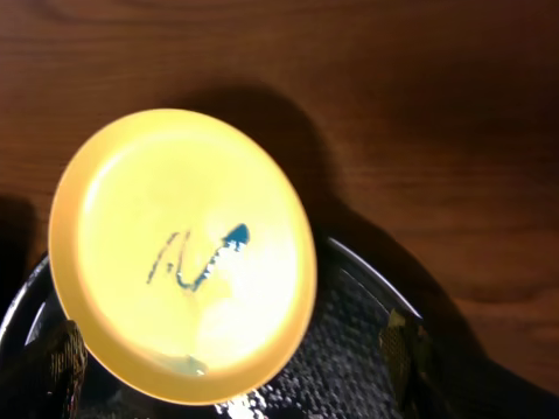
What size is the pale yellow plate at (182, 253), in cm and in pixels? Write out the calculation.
True size ≈ 18.3 cm
Edges: (123, 118), (241, 393)
Apparent size = √((241 - 123)² + (393 - 118)²) = 299 px
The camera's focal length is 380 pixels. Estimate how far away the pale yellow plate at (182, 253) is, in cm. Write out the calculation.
Distance = focal length × true size / apparent size = 380 × 18.3 / 299 = 23.3 cm
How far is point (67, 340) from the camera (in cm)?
8.5
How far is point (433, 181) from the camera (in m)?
0.217
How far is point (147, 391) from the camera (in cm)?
24.7
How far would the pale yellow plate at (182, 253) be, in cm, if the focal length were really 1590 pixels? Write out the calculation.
Distance = focal length × true size / apparent size = 1590 × 18.3 / 299 = 97.3 cm
